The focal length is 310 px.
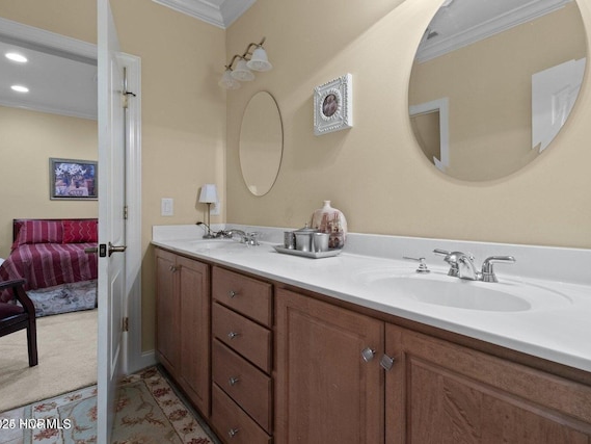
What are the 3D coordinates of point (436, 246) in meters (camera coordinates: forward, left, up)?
(1.15, -0.53, -0.09)

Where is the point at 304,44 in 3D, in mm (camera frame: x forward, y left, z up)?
(1800, -57, 1030)

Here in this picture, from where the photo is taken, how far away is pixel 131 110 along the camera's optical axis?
2097 millimetres

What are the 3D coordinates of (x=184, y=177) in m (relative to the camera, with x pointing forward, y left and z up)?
(2.35, 0.82, 0.33)

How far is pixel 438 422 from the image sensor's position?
0.58m

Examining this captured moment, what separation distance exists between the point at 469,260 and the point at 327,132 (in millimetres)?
981

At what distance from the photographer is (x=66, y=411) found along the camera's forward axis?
5.63ft

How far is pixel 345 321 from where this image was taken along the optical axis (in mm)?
780

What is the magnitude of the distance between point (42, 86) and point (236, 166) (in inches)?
138

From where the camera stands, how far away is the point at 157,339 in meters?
2.15

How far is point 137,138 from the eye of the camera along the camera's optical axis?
83.5 inches

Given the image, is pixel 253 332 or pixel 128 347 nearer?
pixel 253 332

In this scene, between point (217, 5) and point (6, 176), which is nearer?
point (217, 5)

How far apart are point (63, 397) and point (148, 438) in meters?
0.73

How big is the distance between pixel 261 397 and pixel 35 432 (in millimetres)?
1296

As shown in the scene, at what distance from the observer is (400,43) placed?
130 centimetres

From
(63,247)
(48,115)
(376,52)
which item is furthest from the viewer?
(48,115)

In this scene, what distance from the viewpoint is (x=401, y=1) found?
51.0 inches

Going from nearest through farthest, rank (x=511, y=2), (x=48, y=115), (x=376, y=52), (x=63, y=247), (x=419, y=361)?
(x=419, y=361), (x=511, y=2), (x=376, y=52), (x=63, y=247), (x=48, y=115)

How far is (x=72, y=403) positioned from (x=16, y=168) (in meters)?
4.36

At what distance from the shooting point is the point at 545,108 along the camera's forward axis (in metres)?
0.91

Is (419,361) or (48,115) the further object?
(48,115)

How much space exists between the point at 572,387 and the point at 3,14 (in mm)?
2773
